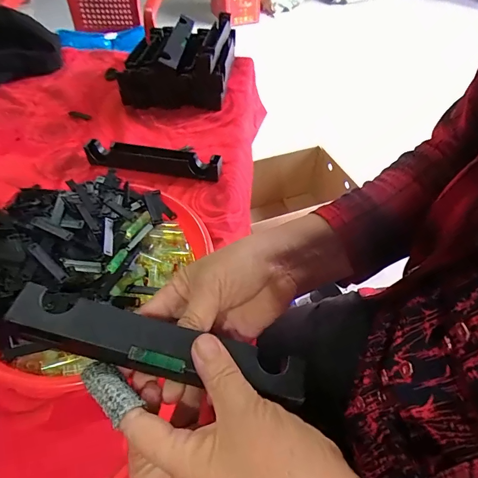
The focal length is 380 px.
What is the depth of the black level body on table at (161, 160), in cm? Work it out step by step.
Edge pixels: (84, 150), (221, 168)
Real size ≈ 18.7 cm
Size in pixels = √((221 − 84)² + (168 − 150)²) = 138 px
Depth = focal length × real size ÷ size in pixels = 380 × 18.7 ÷ 138 = 51.5 cm
